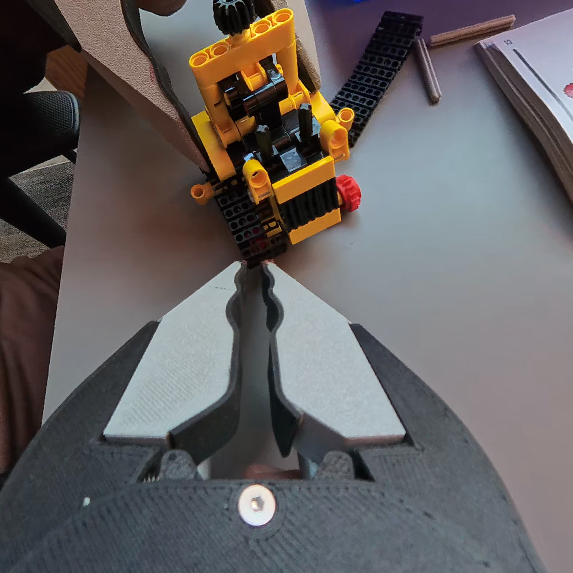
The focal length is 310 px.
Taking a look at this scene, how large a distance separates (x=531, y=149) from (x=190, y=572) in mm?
199

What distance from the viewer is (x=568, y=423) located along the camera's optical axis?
0.125 m

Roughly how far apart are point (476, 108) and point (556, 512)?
17.6 centimetres

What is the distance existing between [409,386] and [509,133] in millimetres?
148

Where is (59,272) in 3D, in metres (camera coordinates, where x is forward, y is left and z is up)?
(0.338, 0.271, 0.015)

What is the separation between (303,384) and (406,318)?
0.084m

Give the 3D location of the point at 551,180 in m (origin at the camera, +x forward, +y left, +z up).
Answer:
(0.152, -0.116, 0.046)

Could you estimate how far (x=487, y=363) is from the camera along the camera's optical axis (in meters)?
0.135

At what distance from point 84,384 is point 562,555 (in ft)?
0.544

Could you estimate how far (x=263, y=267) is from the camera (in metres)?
0.127

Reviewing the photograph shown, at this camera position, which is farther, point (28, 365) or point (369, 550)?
point (28, 365)

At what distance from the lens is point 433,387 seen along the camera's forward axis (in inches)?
5.30

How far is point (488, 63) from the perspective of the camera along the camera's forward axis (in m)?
0.171

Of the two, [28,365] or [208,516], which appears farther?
[28,365]

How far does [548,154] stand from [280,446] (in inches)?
6.86

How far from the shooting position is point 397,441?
0.216ft

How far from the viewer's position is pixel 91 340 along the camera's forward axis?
0.162m

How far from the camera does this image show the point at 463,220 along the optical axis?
0.152m

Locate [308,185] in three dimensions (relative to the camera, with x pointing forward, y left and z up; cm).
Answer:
(12.5, -0.8, 4.0)

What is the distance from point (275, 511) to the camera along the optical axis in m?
0.049
